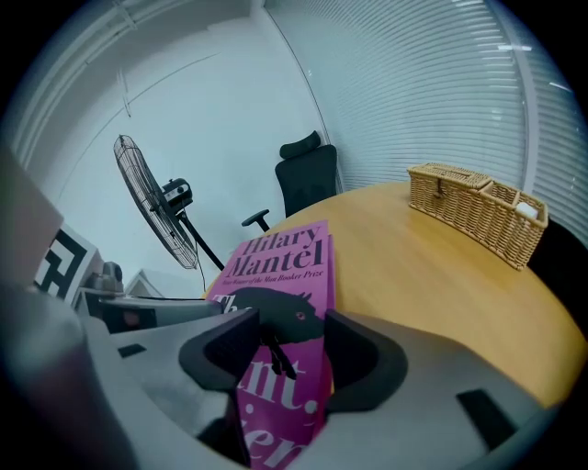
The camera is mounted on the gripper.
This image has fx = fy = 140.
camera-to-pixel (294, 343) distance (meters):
0.086
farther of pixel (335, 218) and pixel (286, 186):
pixel (286, 186)
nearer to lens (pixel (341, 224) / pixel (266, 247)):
pixel (266, 247)
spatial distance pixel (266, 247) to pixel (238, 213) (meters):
1.108
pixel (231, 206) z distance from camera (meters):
1.098
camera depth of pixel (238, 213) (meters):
1.142
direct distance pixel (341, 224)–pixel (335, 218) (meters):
0.037
